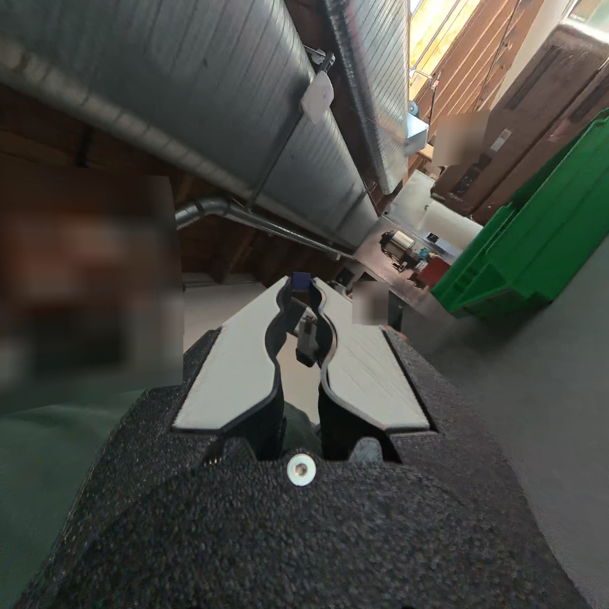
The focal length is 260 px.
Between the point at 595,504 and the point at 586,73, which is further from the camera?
the point at 586,73

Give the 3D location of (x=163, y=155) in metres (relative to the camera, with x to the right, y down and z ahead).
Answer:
(-0.755, -0.799, 1.368)

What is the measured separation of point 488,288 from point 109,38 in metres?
1.452

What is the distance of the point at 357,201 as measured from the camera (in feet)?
13.482

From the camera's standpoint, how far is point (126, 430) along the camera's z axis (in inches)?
2.45

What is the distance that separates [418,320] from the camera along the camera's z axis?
107.5 cm

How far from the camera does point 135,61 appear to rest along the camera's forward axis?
0.996 m

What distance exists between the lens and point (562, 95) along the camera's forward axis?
574 millimetres

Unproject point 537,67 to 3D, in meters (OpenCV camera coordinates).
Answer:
(0.529, -0.539, 0.580)

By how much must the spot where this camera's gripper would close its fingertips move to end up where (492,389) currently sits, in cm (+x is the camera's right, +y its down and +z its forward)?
(22.1, 11.5, 14.8)

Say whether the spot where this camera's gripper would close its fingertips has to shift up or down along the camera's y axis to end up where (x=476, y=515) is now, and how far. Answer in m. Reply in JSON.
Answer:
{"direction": "down", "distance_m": 0.052}

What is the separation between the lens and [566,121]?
1.895ft

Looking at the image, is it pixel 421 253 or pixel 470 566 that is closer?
pixel 470 566

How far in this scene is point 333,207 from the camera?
348.3 cm

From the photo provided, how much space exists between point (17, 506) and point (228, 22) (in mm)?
1704

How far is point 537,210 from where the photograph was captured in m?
0.336

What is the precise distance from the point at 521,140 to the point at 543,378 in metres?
0.682

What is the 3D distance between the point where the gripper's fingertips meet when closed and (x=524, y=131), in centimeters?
81.9

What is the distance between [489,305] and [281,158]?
203.5cm

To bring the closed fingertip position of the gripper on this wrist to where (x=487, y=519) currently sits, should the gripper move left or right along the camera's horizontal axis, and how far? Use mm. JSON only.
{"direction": "right", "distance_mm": 35}

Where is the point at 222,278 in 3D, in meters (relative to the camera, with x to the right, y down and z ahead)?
(-1.160, -0.373, 3.600)

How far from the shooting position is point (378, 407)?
0.068 metres

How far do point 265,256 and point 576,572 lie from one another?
4.644 meters

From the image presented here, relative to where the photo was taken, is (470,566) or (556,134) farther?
(556,134)

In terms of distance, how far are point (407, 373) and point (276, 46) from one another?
6.310ft

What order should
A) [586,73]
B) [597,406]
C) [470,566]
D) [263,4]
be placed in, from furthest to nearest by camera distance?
[263,4] → [586,73] → [597,406] → [470,566]

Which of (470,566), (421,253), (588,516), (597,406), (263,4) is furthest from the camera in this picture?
(421,253)
